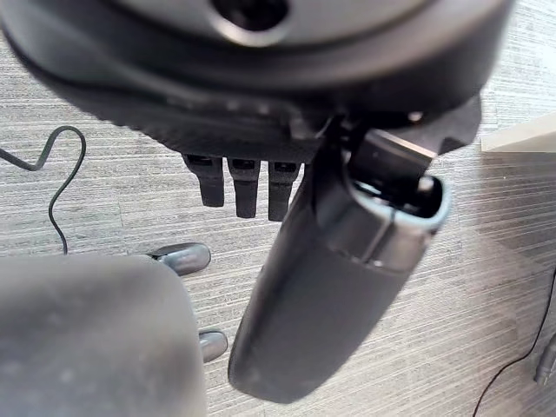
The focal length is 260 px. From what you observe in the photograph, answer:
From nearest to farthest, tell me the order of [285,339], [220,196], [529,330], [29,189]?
1. [285,339]
2. [220,196]
3. [29,189]
4. [529,330]

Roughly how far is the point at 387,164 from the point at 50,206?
2.181ft

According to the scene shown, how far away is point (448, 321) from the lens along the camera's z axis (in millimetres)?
811

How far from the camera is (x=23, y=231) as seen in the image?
50.0cm

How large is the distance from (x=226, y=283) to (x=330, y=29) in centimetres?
61.8

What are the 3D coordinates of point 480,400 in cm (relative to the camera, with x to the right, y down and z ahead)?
(61.5, 58.6, 83.9)

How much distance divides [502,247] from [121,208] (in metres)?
1.139

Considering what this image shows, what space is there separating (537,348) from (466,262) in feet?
1.545

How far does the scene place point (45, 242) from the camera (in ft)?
1.674

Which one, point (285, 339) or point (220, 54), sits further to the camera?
point (285, 339)

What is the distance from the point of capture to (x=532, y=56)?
99.2 cm

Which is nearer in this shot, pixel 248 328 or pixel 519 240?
pixel 248 328

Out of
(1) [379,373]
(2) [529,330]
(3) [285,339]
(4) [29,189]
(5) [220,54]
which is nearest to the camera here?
(5) [220,54]

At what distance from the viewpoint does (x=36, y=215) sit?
508 mm

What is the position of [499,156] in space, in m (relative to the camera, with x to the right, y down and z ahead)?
(0.727, -0.215, 0.913)

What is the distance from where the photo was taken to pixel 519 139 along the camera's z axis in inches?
31.76

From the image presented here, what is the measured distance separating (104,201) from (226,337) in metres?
0.391

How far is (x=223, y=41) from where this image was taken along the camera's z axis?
0.138ft

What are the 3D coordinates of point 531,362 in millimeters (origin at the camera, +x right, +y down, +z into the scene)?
(858, 511, 920)

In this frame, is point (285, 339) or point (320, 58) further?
point (285, 339)

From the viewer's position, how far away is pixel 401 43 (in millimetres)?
42

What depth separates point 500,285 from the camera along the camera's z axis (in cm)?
88.7

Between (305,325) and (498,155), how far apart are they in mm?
1136
